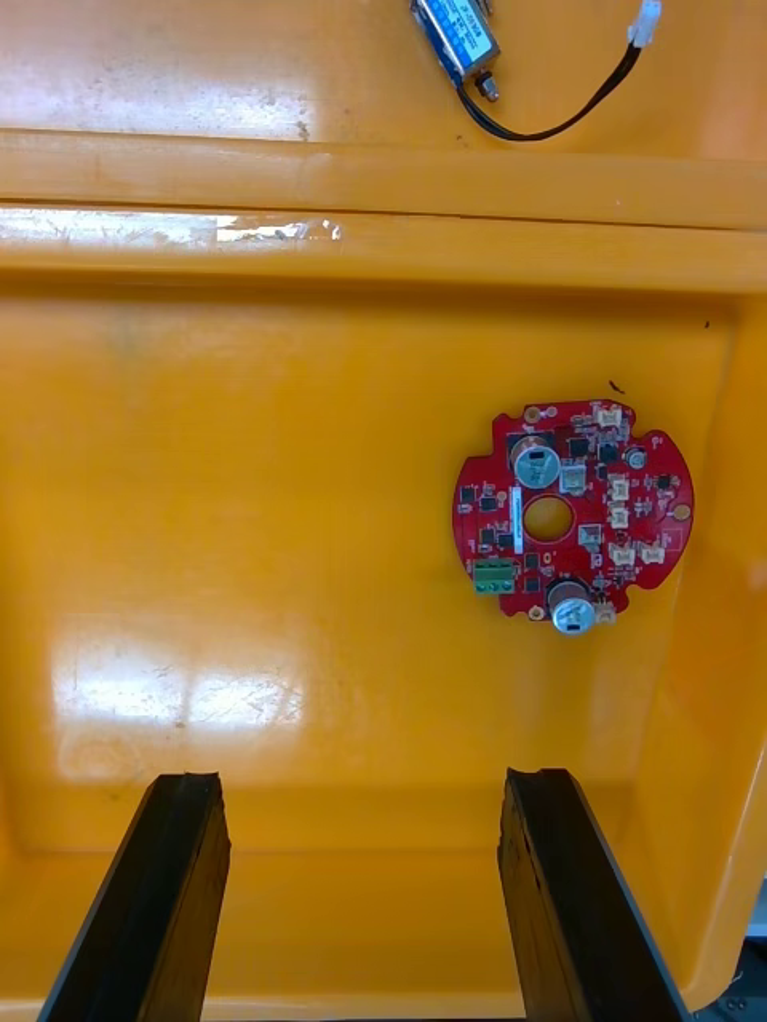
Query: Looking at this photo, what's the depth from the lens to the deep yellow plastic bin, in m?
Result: 0.227 m.
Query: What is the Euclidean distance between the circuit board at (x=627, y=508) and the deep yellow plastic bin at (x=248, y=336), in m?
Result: 0.155 m.
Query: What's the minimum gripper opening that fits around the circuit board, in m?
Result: 0.091 m.
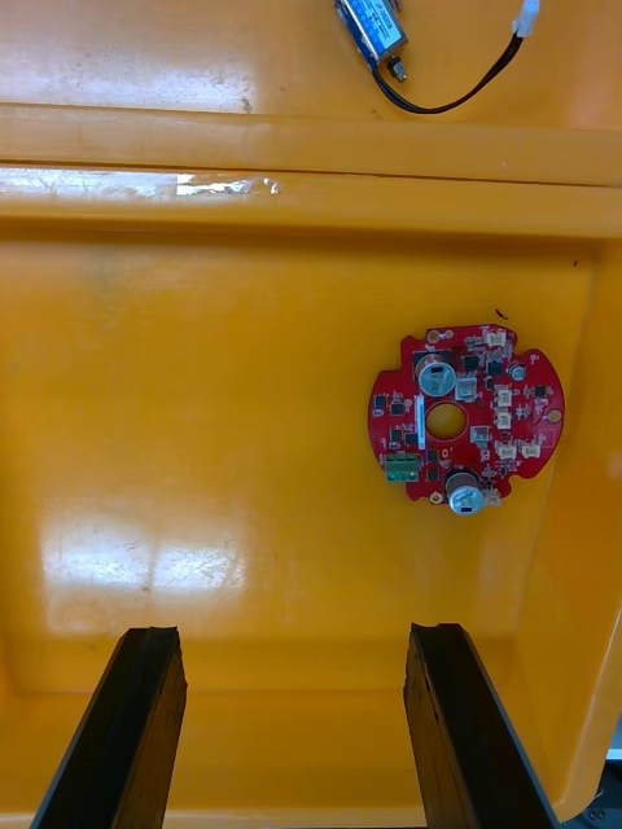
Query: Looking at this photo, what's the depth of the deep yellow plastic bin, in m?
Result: 0.226 m.
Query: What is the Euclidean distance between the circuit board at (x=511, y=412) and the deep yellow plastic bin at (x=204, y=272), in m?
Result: 0.154 m.
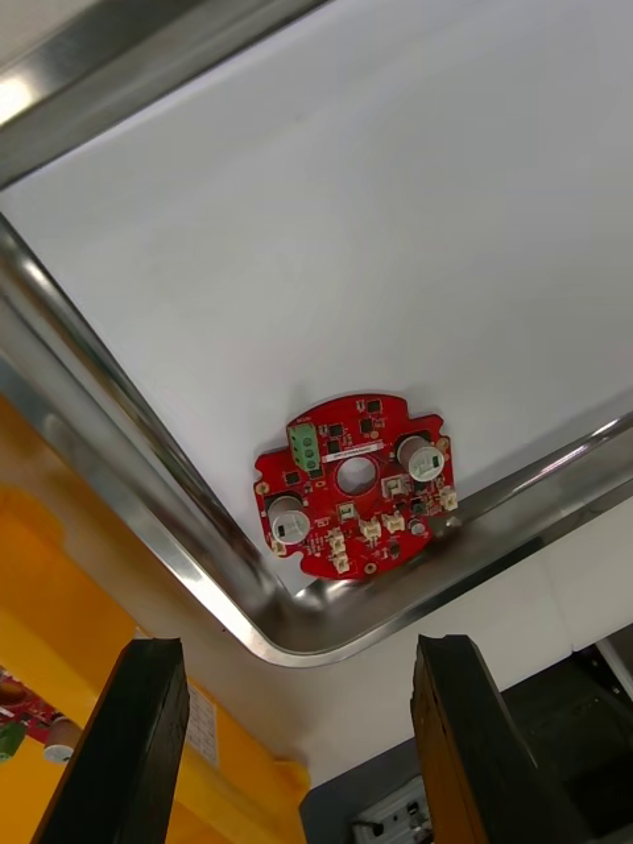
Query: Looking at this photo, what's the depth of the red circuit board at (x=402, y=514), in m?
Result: 0.241 m.
